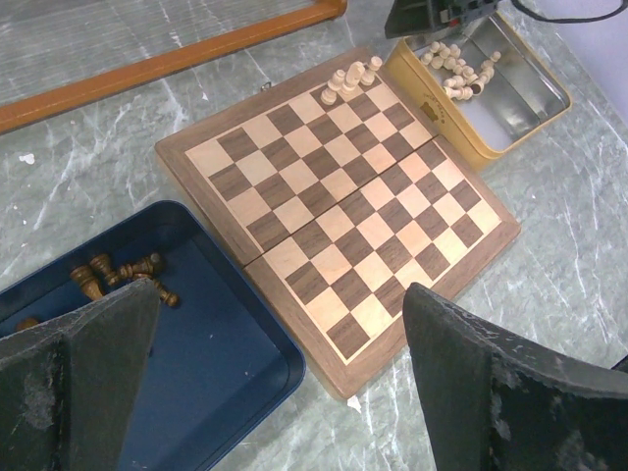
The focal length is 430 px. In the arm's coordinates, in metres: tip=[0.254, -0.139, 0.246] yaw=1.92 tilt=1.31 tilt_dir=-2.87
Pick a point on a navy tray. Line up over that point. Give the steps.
Navy tray: at (226, 365)
Spot straight below the gripper: (213, 365)
Offset right in the image ≈ 0.012 m
Offset up in the image ≈ 0.000 m
Image right, in the arm's axes = (cos(yaw), sin(yaw)) = (cos(1.92), sin(1.92)) = (-0.342, 0.940)
Image up, in the arm's axes = (-sin(yaw), cos(yaw)) = (-0.940, -0.342)
Move = offset right * image right + offset up * image up = 0.012 * (-0.342, 0.940) + 0.000 * (-0.940, -0.342) = (-0.004, 0.011) m
Target = tip + move = (0.254, -0.139) + (-0.004, 0.011) = (0.250, -0.128) m
Length of the move = sqrt((-0.004)^2 + 0.011^2) = 0.012 m
Already lined up (within 0.02 m)? 0.012 < 0.02, so yes
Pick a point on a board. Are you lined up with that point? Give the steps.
Board: at (350, 210)
Spot straight below the gripper: (213, 365)
Offset right in the image ≈ 0.121 m
Offset up in the image ≈ 0.151 m
Image right, in the arm's axes = (cos(yaw), sin(yaw)) = (cos(1.92), sin(1.92)) = (-0.342, 0.940)
Image up, in the arm's axes = (-sin(yaw), cos(yaw)) = (-0.940, -0.342)
Move = offset right * image right + offset up * image up = 0.121 * (-0.342, 0.940) + 0.151 * (-0.940, -0.342) = (-0.183, 0.062) m
Target = tip + move = (0.254, -0.139) + (-0.183, 0.062) = (0.071, -0.077) m
Length of the move = sqrt((-0.183)^2 + 0.062^2) = 0.193 m
Lined up (within 0.02 m)? 0.193 >= 0.02, so no
